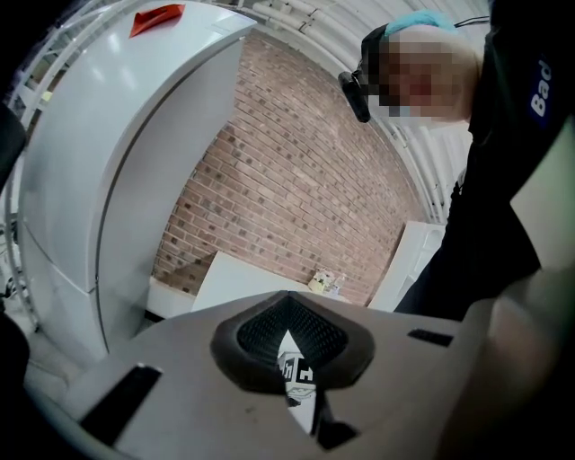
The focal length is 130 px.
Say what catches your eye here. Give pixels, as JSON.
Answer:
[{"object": "tall white cabinet", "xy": [90, 180]}]

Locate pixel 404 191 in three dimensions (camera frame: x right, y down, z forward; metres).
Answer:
(1.586, -0.490, 1.496)

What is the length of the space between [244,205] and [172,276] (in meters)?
0.682

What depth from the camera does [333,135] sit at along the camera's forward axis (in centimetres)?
94.6

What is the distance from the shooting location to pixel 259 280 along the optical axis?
2.353 ft

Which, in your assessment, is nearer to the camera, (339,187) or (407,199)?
(339,187)

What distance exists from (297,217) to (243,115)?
775 millimetres

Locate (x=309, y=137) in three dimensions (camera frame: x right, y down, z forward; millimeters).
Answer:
(150, -651, 875)

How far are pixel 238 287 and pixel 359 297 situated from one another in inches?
59.89

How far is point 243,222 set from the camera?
2.680 ft

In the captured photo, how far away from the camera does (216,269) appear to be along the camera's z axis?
58.0 cm

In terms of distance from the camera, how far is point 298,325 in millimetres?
91

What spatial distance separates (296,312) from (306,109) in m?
1.212

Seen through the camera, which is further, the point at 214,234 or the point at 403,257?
the point at 403,257

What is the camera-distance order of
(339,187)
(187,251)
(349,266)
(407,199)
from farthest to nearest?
(407,199)
(349,266)
(339,187)
(187,251)

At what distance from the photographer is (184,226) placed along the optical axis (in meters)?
0.694

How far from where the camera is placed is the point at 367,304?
5.041 ft

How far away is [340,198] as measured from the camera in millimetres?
1060
